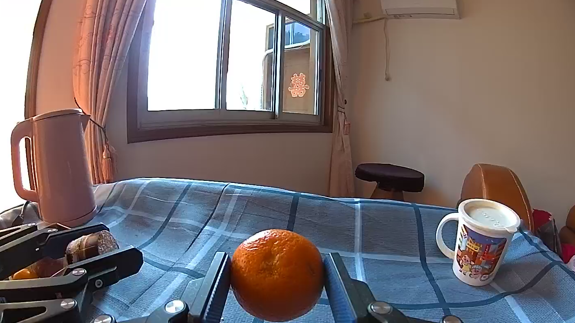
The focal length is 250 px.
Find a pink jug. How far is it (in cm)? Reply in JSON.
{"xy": [62, 191], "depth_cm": 35.6}
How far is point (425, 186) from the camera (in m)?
2.096
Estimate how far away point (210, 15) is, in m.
1.282
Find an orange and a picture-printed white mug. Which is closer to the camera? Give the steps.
Orange: at (278, 272), depth ≈ 10.4 cm
Picture-printed white mug: at (487, 224), depth ≈ 22.4 cm
Compare the depths: 10.4 < 22.4
Closer: orange
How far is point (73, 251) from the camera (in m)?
0.119
